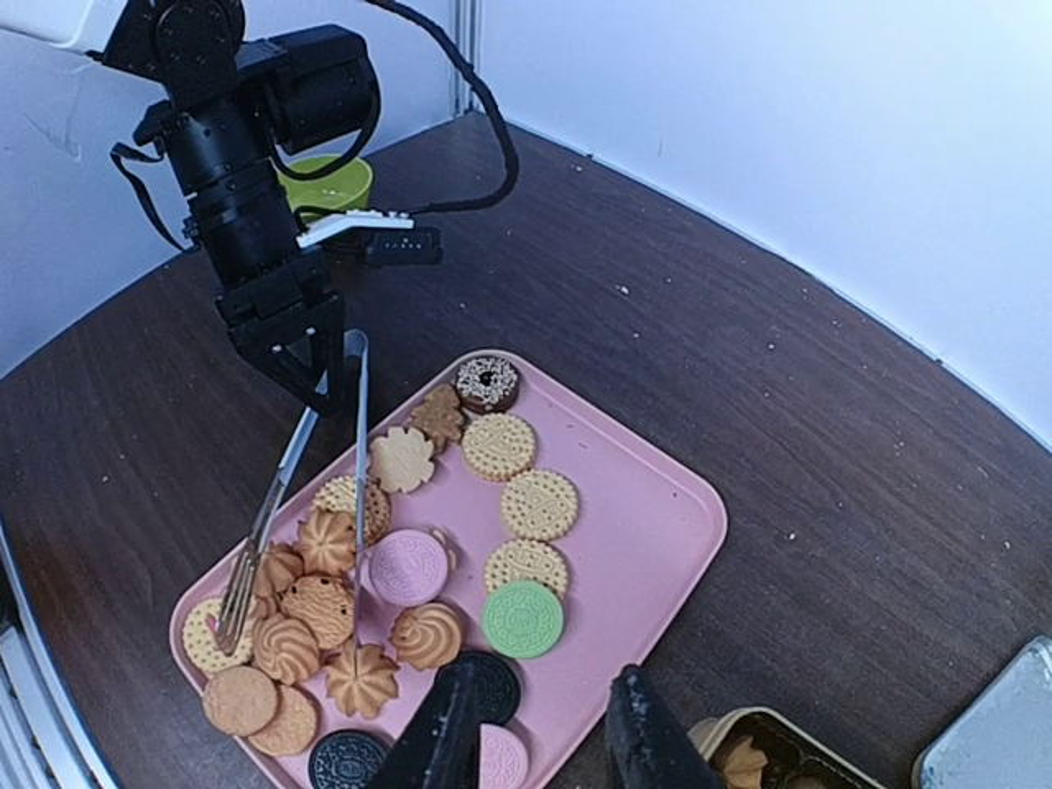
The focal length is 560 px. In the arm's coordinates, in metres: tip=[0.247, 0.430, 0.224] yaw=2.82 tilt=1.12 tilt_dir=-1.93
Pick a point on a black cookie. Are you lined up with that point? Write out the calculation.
Black cookie: at (498, 686)
Going straight down, the gripper lands at: (518, 750)
Gap right in the picture: about -0.009 m
Gap up in the picture: about 0.035 m
Picture right, in the arm's axes = (cos(yaw), sin(yaw)) = (cos(2.82), sin(2.82)) = (-0.949, 0.316)
Picture up, in the arm's axes = (-sin(yaw), cos(yaw)) = (-0.316, -0.949)
Move = gap right * picture right + gap up * picture up = -0.009 * (-0.949, 0.316) + 0.035 * (-0.316, -0.949) = (-0.003, -0.036) m
New position = tip + move = (0.247, 0.430) + (-0.003, -0.036) = (0.244, 0.394) m
Length of the move = sqrt((-0.003)^2 + (-0.036)^2) = 0.036 m
Lined up (within 0.02 m)? 0.036 >= 0.02, so no
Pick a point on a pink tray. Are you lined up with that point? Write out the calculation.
Pink tray: at (641, 546)
Going straight down, the gripper lands at: (518, 750)
Gap right in the picture: about 0.076 m
Gap up in the picture: about 0.122 m
Picture right, in the arm's axes = (cos(yaw), sin(yaw)) = (cos(2.82), sin(2.82)) = (-0.949, 0.316)
Picture up, in the arm's axes = (-sin(yaw), cos(yaw)) = (-0.316, -0.949)
Move = gap right * picture right + gap up * picture up = 0.076 * (-0.949, 0.316) + 0.122 * (-0.316, -0.949) = (-0.111, -0.092) m
New position = tip + move = (0.247, 0.430) + (-0.111, -0.092) = (0.136, 0.338) m
Length of the move = sqrt((-0.111)^2 + (-0.092)^2) = 0.144 m
Lined up (within 0.02 m)? 0.144 >= 0.02, so no
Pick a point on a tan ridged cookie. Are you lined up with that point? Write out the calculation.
Tan ridged cookie: at (498, 442)
Going straight down, the gripper lands at: (518, 750)
Gap right in the picture: about -0.013 m
Gap up in the picture: about 0.188 m
Picture right, in the arm's axes = (cos(yaw), sin(yaw)) = (cos(2.82), sin(2.82)) = (-0.949, 0.316)
Picture up, in the arm's axes = (-sin(yaw), cos(yaw)) = (-0.316, -0.949)
Move = gap right * picture right + gap up * picture up = -0.013 * (-0.949, 0.316) + 0.188 * (-0.316, -0.949) = (-0.047, -0.183) m
New position = tip + move = (0.247, 0.430) + (-0.047, -0.183) = (0.200, 0.247) m
Length of the move = sqrt((-0.047)^2 + (-0.183)^2) = 0.189 m
Lined up (within 0.02 m)? 0.189 >= 0.02, so no
